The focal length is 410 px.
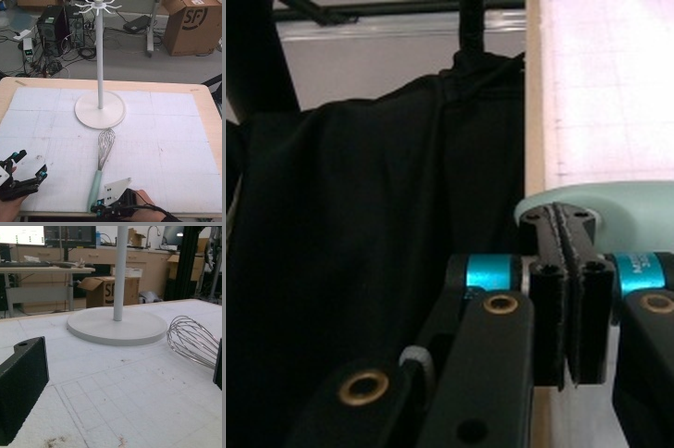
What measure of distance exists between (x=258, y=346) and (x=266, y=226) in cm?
5.8

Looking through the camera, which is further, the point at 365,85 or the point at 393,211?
the point at 365,85

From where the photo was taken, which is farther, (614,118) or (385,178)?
(385,178)

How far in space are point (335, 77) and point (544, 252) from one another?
127.2 centimetres

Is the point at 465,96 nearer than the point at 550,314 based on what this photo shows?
No

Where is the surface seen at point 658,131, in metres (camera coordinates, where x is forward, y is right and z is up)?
(0.129, 0.071, 0.032)

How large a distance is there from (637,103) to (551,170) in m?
0.043

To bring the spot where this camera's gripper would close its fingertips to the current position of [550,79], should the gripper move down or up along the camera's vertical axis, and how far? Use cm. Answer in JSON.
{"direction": "up", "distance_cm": 6.5}

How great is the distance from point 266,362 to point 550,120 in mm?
143

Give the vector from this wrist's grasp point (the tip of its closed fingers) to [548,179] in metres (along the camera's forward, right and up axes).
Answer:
(0.020, 0.006, 0.023)

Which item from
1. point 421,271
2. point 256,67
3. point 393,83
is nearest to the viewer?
point 421,271

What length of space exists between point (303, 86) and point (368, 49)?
22.2 cm

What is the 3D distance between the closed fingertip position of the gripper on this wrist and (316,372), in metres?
0.118

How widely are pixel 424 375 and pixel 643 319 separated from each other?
3.6 centimetres

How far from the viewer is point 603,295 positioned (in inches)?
2.85

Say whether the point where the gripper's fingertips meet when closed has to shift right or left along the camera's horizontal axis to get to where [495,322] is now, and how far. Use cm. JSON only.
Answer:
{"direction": "left", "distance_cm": 1.8}

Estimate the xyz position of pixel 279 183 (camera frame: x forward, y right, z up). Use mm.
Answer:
(223, -86, 21)

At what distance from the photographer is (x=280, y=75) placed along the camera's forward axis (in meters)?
0.378

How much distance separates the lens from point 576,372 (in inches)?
3.03

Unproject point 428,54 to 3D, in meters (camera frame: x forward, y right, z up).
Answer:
(1.203, -0.058, 0.493)

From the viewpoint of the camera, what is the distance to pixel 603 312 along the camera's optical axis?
73mm

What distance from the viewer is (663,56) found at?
147mm

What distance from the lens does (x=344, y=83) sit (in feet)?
3.959

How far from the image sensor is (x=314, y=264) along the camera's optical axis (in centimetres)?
20.5

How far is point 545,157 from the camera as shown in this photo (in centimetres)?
13.4

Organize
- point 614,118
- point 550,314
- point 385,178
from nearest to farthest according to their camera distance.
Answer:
point 550,314
point 614,118
point 385,178

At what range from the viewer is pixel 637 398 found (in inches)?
2.51
